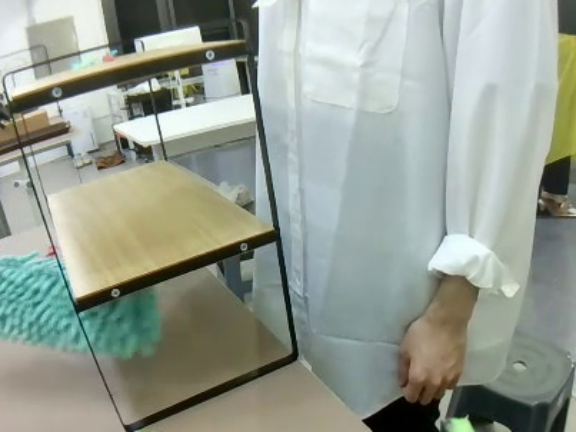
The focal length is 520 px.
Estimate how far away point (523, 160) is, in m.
0.471
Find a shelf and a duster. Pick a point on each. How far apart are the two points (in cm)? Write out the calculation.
Shelf: at (145, 221), depth ≈ 58.2 cm
Duster: at (25, 299), depth ≈ 52.7 cm
Difference across the image ≈ 15.6 cm
Depth difference = 58.2 - 52.7 = 5.5 cm
Straight-line distance = √(difference across the image² + depth difference²) = √(15.6² + 5.5²) = 16.5 cm
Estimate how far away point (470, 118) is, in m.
0.469
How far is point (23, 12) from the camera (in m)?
4.784
